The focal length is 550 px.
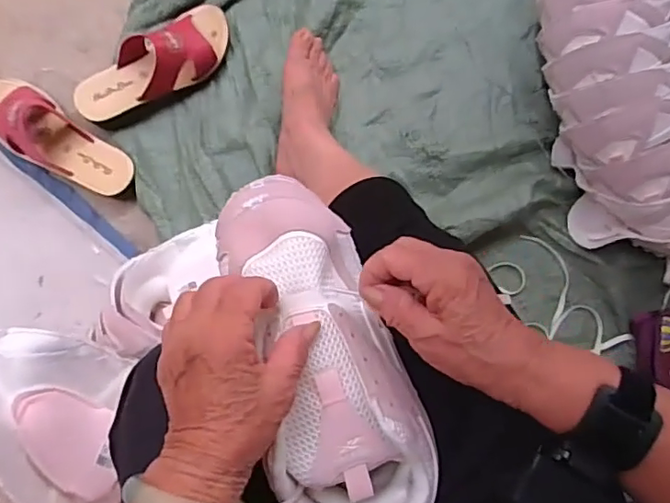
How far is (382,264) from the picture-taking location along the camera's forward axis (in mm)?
330

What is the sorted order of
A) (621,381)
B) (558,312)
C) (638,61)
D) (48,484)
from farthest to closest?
(558,312), (638,61), (48,484), (621,381)

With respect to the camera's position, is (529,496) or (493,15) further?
(493,15)

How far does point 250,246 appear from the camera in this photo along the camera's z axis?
384mm

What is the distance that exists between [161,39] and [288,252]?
1.588 ft

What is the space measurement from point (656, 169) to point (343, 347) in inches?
19.69

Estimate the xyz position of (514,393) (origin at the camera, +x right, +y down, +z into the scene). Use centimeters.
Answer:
(10.1, 8.0, 29.9)

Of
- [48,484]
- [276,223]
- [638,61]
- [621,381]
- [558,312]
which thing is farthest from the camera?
[558,312]

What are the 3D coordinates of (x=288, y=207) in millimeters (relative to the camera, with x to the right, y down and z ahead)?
(-31, -30, 388)

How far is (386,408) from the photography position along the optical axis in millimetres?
340

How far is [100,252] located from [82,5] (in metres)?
0.353

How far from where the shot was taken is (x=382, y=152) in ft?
2.536

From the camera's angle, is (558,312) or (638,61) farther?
(558,312)

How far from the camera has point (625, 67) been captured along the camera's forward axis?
0.633 metres

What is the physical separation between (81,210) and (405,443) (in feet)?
2.009

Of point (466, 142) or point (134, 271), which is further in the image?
point (466, 142)

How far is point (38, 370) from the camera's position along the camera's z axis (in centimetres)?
52.7

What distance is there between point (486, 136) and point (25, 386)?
616 millimetres

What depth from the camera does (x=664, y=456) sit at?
0.876 ft

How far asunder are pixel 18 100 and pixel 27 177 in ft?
0.330

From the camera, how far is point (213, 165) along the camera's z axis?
2.475 ft

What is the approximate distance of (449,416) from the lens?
370 millimetres

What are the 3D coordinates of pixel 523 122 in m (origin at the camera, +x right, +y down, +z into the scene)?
(0.268, -0.180, 0.770)
